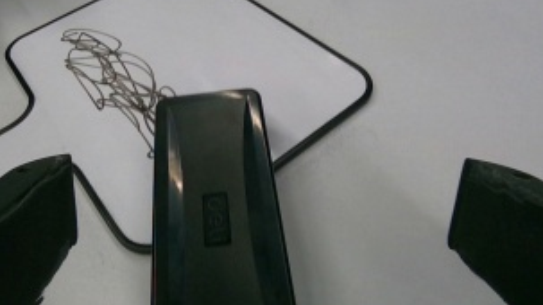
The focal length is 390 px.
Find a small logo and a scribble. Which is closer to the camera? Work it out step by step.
Small logo: at (215, 200), depth ≈ 15.1 cm
Scribble: at (112, 72), depth ≈ 24.7 cm
Depths: 15.1 < 24.7
Closer to the camera: small logo
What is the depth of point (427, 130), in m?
0.198
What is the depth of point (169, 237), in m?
0.145
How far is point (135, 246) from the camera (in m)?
0.173
